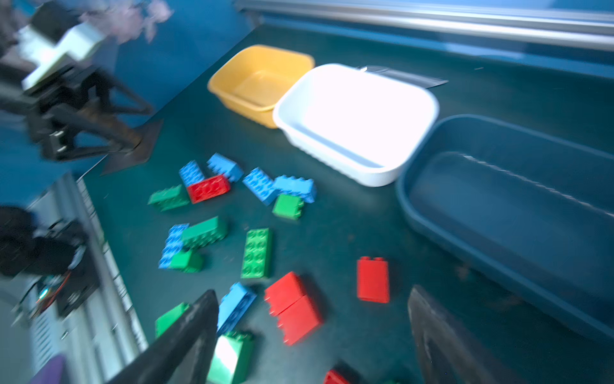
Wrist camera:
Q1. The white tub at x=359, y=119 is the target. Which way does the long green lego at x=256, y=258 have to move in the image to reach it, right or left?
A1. right

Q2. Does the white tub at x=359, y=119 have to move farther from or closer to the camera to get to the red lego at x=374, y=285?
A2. closer

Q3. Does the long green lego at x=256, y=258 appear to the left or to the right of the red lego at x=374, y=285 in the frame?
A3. left

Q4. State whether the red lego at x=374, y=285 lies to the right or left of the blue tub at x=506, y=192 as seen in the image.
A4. left

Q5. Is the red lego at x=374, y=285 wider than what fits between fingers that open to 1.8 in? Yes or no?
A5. No.

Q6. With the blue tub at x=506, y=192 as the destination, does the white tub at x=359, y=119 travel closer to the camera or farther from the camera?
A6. closer

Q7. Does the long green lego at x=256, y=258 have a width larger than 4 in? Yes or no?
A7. No.

